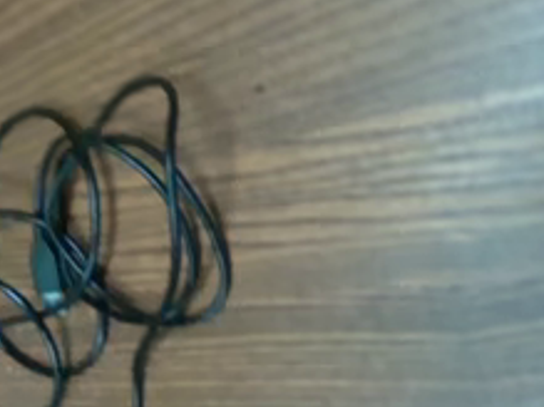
Is the camera closer to the surface at x=150, y=299 than to the surface at x=470, y=361? (Y/N)

N.

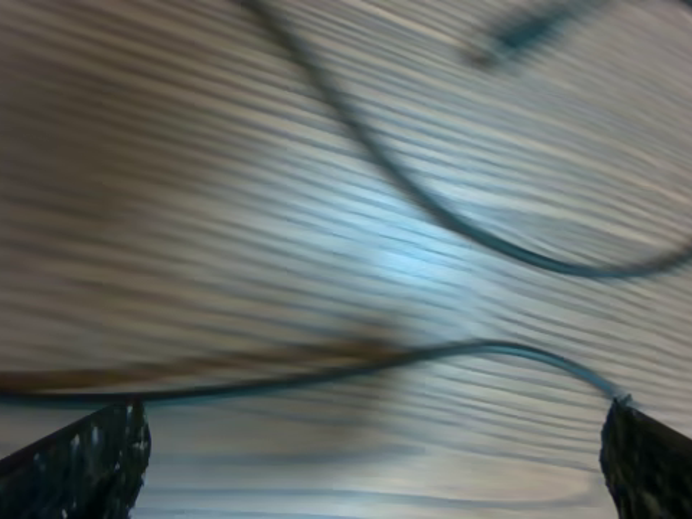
Is the camera closer to the surface at x=686, y=245 than to the surface at x=388, y=205? (Y/N)

N.

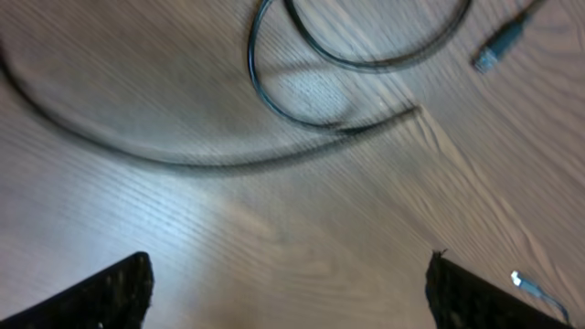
Is the camera closer to the surface at x=542, y=85 than to the surface at x=497, y=235? (Y/N)

Y.

